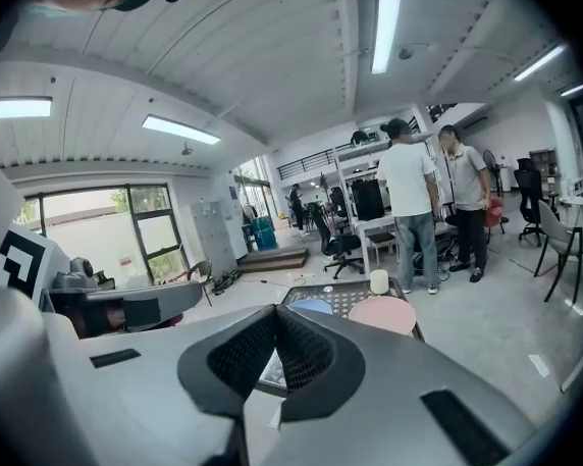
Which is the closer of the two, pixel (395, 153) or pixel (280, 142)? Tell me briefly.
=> It's pixel (395, 153).
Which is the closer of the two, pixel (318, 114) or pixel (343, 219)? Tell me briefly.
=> It's pixel (318, 114).
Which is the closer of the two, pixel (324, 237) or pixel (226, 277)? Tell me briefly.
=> It's pixel (324, 237).
